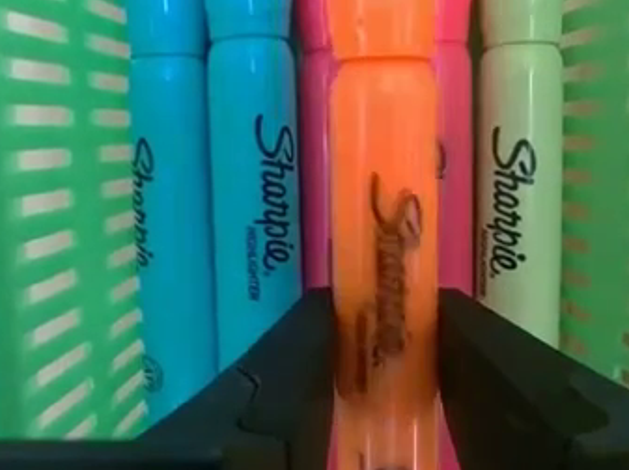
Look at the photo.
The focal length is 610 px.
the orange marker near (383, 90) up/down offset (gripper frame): Up by 4 cm.
